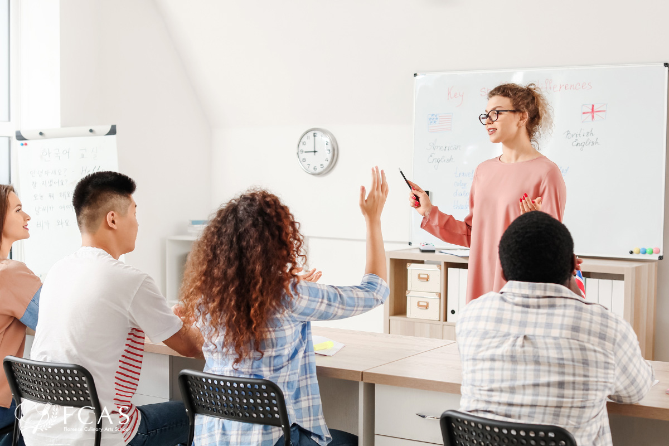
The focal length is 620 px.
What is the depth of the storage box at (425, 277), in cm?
376.2
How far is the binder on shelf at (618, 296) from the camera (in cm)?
322.7
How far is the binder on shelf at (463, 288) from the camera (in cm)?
363.3
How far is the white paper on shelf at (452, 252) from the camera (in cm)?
372.0
